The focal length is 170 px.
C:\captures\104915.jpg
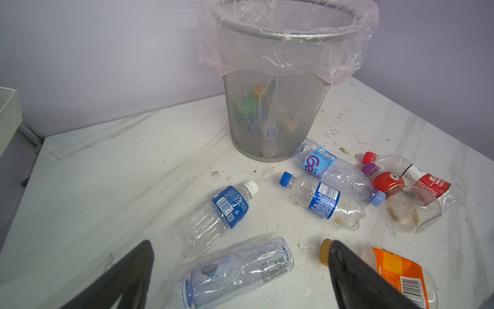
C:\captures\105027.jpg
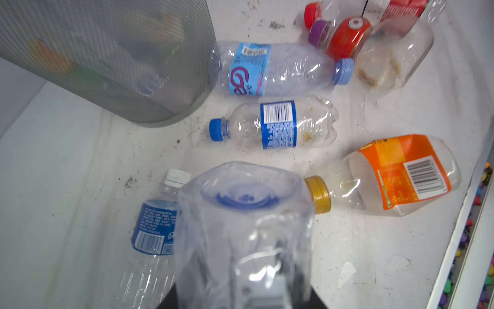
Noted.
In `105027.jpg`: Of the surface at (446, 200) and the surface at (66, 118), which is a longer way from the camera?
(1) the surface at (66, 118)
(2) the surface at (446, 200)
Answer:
(1)
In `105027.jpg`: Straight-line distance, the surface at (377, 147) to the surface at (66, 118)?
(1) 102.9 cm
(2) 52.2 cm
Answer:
(2)
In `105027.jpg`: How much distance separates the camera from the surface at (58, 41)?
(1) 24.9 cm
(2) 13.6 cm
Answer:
(2)
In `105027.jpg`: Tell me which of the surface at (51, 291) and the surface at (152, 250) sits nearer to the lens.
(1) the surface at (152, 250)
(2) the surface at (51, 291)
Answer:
(1)
